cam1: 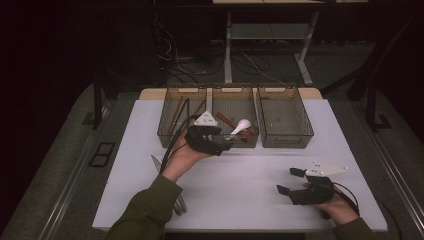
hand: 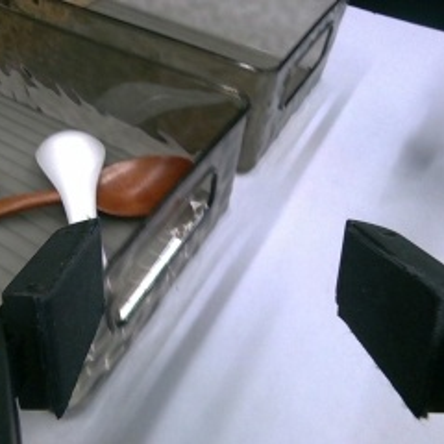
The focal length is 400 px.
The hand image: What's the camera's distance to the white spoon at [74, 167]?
0.234 m or so.
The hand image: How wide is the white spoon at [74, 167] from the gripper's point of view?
0.033 m
